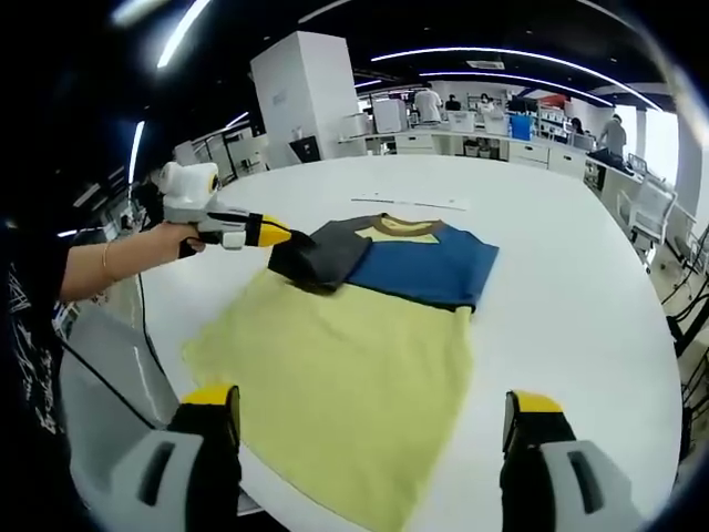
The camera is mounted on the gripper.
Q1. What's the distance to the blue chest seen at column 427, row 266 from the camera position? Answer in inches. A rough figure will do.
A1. 13 inches.

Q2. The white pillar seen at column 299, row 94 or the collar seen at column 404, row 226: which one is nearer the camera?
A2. The collar.

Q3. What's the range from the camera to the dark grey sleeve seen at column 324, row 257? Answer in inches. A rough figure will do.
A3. 15 inches.

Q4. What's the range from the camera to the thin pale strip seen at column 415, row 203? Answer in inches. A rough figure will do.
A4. 20 inches.

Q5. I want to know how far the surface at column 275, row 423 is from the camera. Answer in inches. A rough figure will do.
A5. 7 inches.

